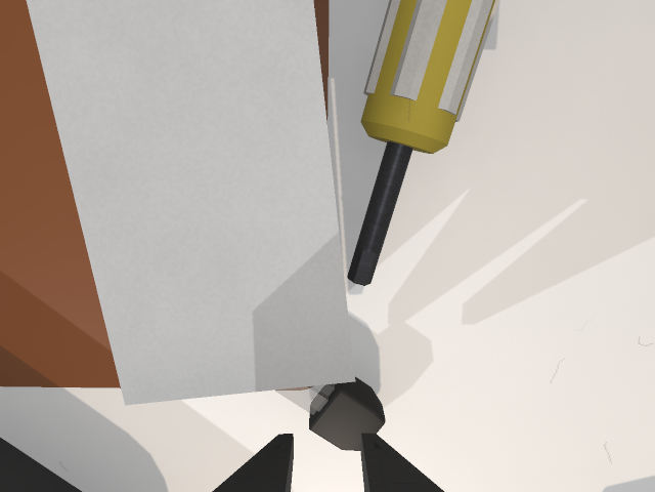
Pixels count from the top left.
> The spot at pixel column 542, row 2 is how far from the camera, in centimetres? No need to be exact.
about 12 centimetres
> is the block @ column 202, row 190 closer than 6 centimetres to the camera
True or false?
false
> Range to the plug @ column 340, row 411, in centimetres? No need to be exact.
about 13 centimetres
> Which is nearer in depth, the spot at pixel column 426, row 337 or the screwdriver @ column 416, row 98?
the screwdriver @ column 416, row 98
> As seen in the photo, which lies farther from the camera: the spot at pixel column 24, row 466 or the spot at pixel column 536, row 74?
the spot at pixel column 24, row 466
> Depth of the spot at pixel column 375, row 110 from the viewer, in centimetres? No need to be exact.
about 11 centimetres
